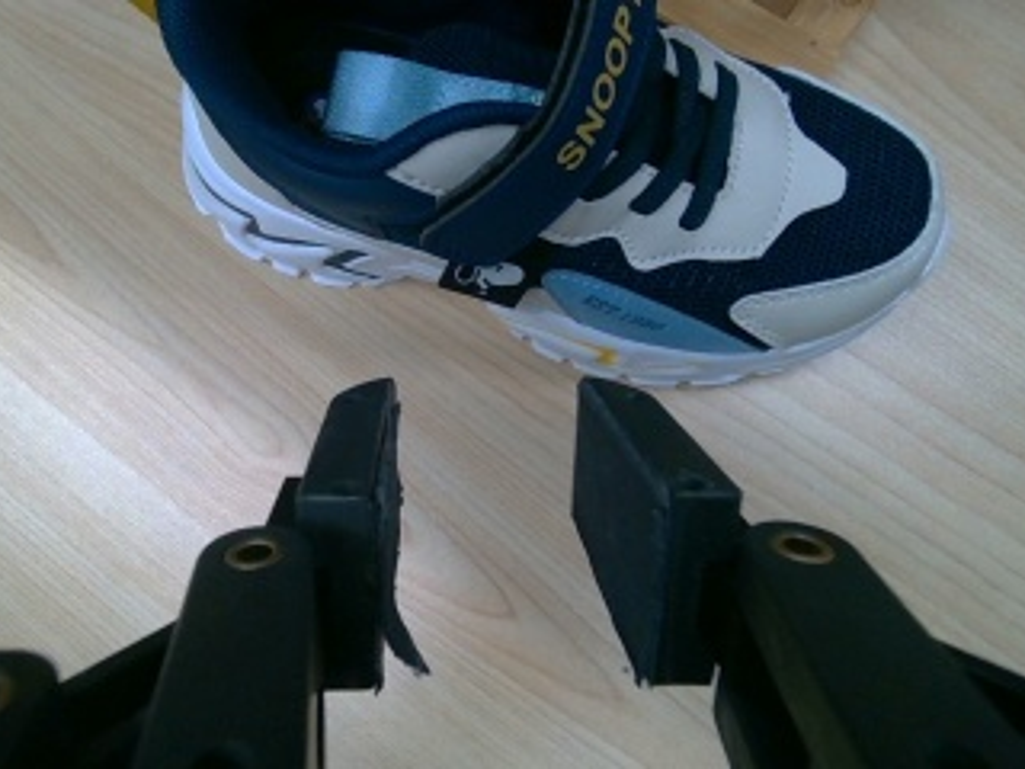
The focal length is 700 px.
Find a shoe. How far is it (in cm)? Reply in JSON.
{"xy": [530, 152], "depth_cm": 14.2}
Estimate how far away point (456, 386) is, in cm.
22.7
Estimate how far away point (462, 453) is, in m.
0.225
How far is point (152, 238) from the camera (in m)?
0.240
